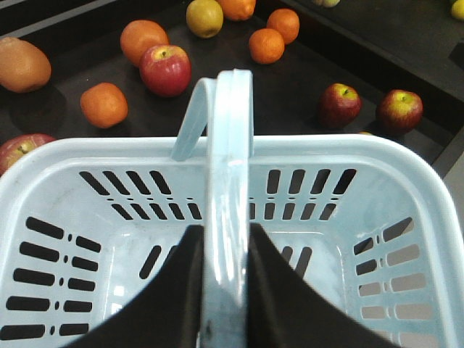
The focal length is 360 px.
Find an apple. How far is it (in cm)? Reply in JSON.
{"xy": [164, 67], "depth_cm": 63.6}
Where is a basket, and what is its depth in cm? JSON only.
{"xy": [358, 214], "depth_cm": 27.8}
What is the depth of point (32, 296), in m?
0.24
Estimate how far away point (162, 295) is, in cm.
7.6
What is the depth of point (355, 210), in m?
0.28
